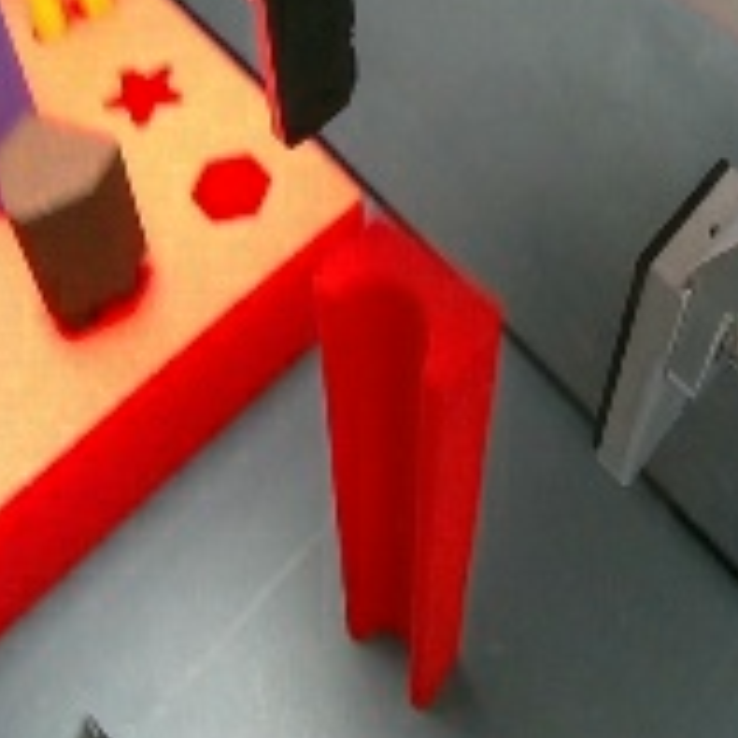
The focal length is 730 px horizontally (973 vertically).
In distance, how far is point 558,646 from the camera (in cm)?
27.9

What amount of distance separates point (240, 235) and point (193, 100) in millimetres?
77

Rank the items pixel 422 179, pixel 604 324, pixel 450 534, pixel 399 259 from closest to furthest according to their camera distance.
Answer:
pixel 399 259
pixel 450 534
pixel 604 324
pixel 422 179

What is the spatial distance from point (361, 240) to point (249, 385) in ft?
0.559

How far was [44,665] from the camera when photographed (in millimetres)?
284

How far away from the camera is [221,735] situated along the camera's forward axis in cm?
26.9

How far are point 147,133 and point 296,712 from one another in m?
0.209

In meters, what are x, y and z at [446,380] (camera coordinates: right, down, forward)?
(0.016, 0.002, 0.153)

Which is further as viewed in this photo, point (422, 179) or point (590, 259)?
point (422, 179)

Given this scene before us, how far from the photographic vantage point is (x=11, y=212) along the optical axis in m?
0.255

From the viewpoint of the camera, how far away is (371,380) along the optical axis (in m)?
0.189

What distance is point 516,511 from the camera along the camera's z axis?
30.7 cm

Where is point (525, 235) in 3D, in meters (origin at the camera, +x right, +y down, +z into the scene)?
(0.074, -0.047, 0.338)

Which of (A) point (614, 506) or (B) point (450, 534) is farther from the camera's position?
(A) point (614, 506)

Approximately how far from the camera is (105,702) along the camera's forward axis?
27.6 centimetres

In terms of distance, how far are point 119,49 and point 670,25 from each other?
267 mm

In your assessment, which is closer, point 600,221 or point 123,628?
point 123,628

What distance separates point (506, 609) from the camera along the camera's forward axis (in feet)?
0.942

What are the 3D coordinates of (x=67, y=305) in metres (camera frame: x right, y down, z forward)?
(-0.113, -0.018, 0.282)

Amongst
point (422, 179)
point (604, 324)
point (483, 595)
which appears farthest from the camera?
point (422, 179)

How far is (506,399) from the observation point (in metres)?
0.334

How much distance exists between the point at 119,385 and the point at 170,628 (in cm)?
7.4

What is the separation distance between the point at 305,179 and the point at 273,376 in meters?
0.069
